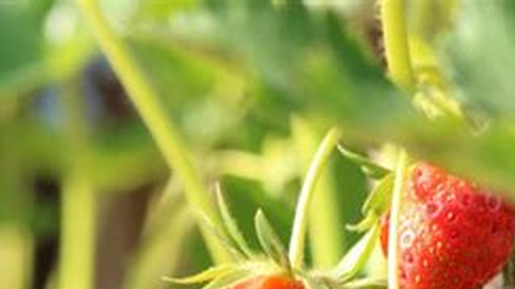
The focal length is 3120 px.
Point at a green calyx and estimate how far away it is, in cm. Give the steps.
Position in the image: (281, 252)
Opposite edges: (169, 279), (378, 233)
Size in the image = √((378 − 169)² + (279 − 233)²) = 214 px
Physical size ≈ 3.3 cm
Depth = focal length × physical size / size in the image = 3120 × 3.3 / 214 = 48.1 cm
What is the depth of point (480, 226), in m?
0.472
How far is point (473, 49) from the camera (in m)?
0.405
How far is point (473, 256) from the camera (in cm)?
47.2
